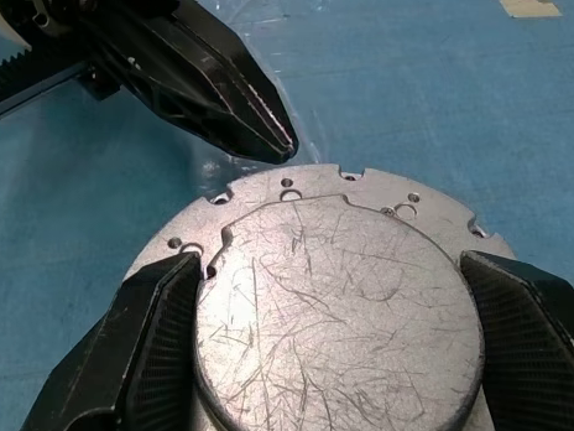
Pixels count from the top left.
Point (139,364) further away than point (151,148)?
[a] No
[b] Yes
[a] No
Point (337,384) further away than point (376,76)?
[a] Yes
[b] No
[b] No
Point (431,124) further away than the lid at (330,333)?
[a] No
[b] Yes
[b] Yes
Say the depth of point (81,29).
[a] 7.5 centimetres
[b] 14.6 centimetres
[b] 14.6 centimetres
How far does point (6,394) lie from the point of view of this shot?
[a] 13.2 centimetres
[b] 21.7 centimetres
[a] 13.2 centimetres
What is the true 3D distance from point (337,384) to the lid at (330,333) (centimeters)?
0.9 centimetres
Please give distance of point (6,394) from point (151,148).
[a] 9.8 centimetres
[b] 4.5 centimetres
[a] 9.8 centimetres
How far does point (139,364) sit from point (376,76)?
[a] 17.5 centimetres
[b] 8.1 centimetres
[a] 17.5 centimetres
